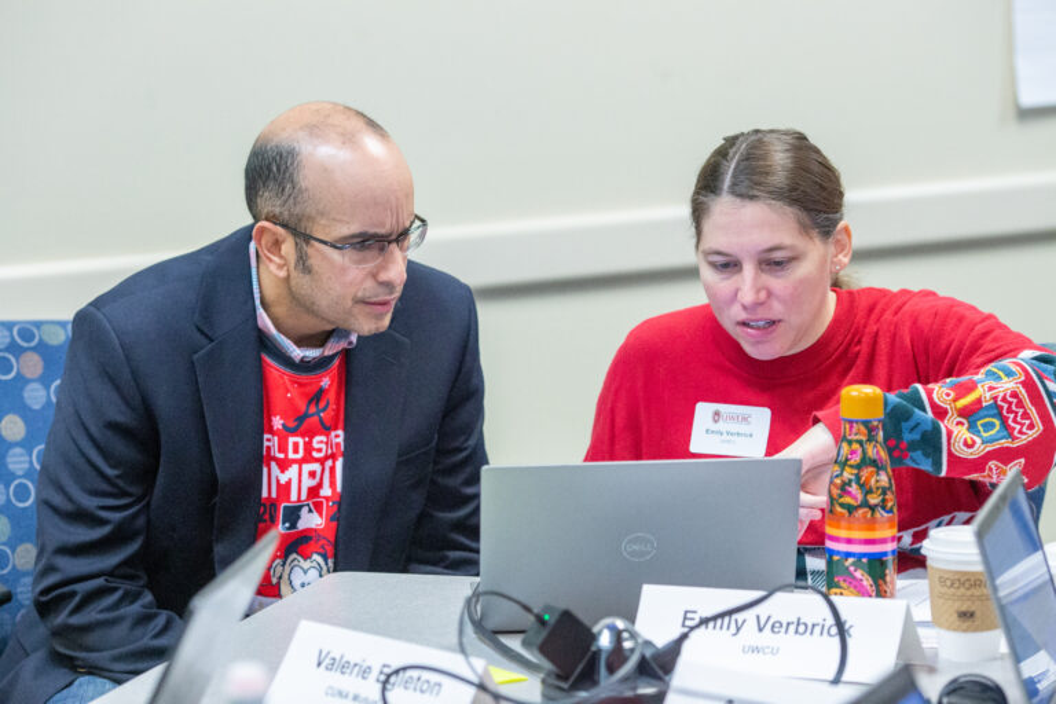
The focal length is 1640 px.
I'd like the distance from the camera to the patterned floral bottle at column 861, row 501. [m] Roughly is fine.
about 1.6 m
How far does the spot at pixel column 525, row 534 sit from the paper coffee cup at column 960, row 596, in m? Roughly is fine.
about 0.4 m
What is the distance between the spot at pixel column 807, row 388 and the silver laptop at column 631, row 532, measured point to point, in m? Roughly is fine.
about 0.6 m
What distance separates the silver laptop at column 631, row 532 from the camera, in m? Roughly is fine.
about 1.5 m
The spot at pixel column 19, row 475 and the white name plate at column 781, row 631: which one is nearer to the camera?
the white name plate at column 781, row 631
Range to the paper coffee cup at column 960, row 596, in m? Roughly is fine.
about 1.5 m
